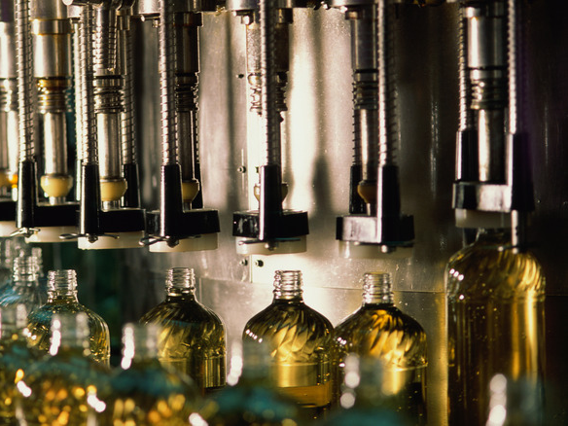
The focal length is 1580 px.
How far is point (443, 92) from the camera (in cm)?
136.9
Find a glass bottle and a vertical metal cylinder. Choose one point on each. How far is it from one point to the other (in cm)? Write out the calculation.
Glass bottle: pixel (388, 344), depth ~ 133.1 cm
Vertical metal cylinder: pixel (86, 88), depth ~ 142.2 cm
Offset across the image ~ 34.3 cm
Depth offset = 142.2 - 133.1 = 9.1 cm
Straight-line distance = sqrt(offset across the image**2 + depth offset**2) = sqrt(34.3**2 + 9.1**2) = 35.5 cm
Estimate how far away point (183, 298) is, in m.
1.440
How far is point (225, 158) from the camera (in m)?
1.497
